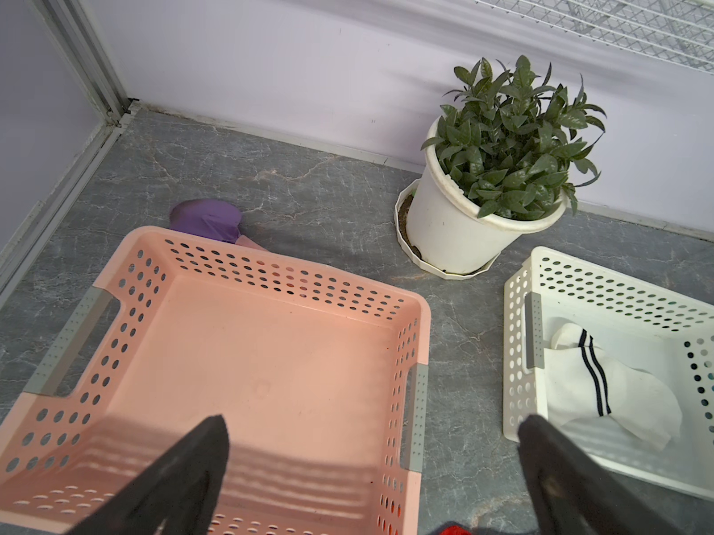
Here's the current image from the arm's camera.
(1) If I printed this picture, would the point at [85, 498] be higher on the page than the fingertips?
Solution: No.
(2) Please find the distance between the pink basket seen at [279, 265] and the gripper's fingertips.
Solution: Approx. 9.3 inches.
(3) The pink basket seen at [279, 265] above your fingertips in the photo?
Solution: Yes.
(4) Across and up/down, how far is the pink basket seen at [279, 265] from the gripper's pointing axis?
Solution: Left by 3.5 inches, then down by 2.1 inches.
